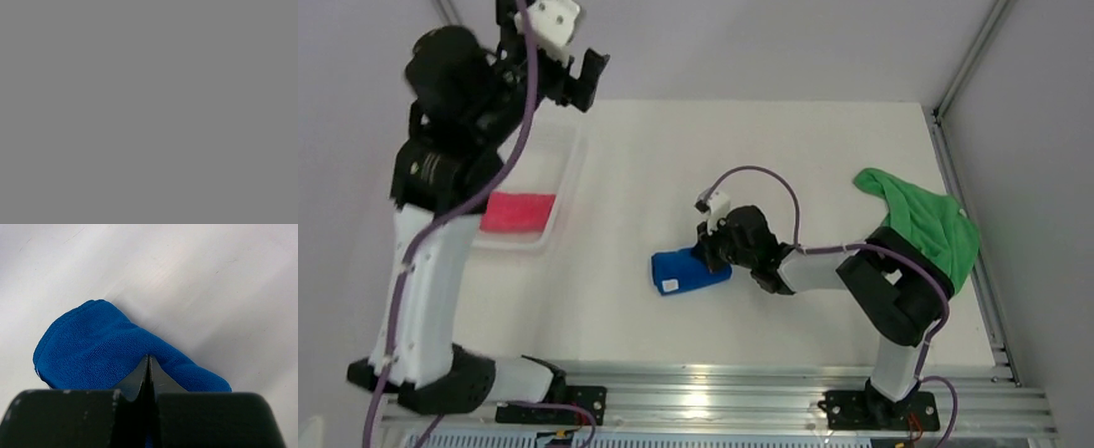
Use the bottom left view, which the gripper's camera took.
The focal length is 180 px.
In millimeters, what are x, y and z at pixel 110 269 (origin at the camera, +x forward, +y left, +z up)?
(222, 49, 79)

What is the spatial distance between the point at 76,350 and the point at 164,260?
133 millimetres

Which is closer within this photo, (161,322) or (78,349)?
(78,349)

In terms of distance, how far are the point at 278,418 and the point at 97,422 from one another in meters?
0.171

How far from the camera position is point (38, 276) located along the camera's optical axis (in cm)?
25.0

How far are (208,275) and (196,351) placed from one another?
0.079 metres

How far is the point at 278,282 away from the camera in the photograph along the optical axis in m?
0.172

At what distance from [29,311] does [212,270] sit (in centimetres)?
23.0

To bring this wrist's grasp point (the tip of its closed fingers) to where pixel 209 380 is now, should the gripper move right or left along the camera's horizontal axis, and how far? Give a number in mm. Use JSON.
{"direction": "right", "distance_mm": 46}

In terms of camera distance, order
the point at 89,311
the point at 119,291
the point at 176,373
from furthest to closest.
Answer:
1. the point at 119,291
2. the point at 89,311
3. the point at 176,373

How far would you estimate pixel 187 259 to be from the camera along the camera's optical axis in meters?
0.200

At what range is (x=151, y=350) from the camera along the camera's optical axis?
0.154m

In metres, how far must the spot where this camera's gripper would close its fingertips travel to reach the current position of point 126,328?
0.037

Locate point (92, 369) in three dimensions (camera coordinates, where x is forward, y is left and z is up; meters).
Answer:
(0.148, 0.047, -0.027)

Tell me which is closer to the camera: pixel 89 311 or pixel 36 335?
pixel 89 311

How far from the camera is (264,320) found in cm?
16.9

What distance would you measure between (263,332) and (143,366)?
0.118 metres

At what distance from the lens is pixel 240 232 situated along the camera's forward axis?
192 mm

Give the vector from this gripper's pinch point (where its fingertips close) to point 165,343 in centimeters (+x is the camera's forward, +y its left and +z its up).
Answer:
(1.2, -1.3, 1.1)

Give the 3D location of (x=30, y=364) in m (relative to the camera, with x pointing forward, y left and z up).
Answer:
(0.225, 0.148, -0.035)

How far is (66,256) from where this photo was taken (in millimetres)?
245

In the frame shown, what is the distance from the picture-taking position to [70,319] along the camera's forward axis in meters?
0.163

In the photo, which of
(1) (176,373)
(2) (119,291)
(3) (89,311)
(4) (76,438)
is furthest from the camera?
(2) (119,291)

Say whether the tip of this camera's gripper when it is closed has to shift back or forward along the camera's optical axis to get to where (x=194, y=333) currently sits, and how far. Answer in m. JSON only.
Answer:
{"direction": "forward", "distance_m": 0.033}

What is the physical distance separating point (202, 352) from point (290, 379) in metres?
0.073

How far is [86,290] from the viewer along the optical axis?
225mm

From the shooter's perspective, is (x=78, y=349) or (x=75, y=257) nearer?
(x=78, y=349)
